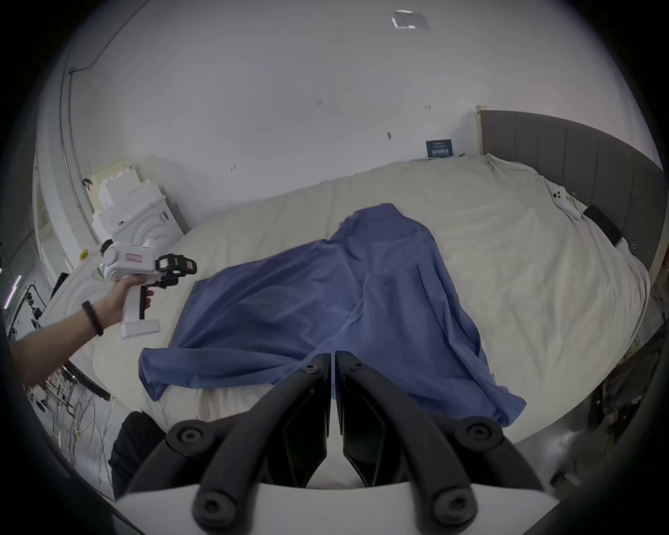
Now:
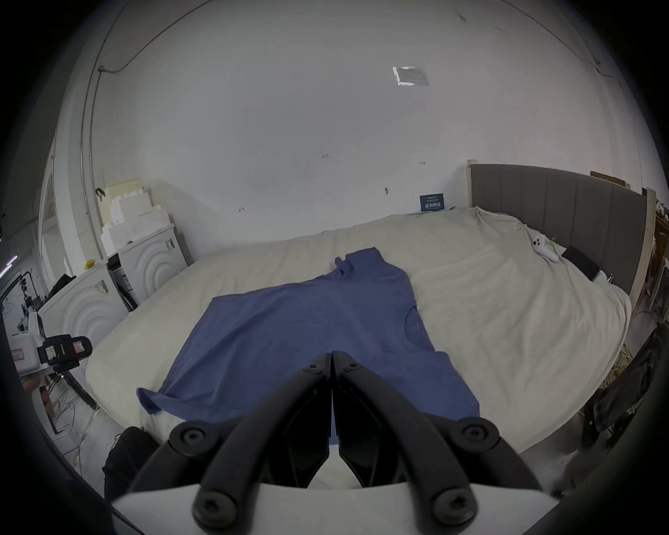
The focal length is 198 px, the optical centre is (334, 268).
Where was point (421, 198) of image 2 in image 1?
[428, 143]
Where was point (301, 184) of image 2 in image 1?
[294, 134]
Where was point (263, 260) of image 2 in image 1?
[258, 217]
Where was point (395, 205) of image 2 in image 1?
[399, 151]
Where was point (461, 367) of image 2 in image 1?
[488, 332]
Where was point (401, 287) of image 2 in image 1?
[412, 234]
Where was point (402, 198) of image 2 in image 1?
[407, 143]
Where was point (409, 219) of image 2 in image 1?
[415, 165]
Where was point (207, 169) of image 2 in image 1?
[193, 133]
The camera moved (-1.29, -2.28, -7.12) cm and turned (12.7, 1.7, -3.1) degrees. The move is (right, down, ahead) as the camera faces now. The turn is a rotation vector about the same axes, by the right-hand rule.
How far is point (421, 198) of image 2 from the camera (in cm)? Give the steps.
Match in image 1: (428, 143)
Lens distortion: too large to triangulate
Estimated depth ≈ 118.7 cm
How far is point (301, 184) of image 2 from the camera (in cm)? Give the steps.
Match in image 1: (294, 134)
Lens distortion: too large to triangulate
Estimated depth ≈ 118.2 cm
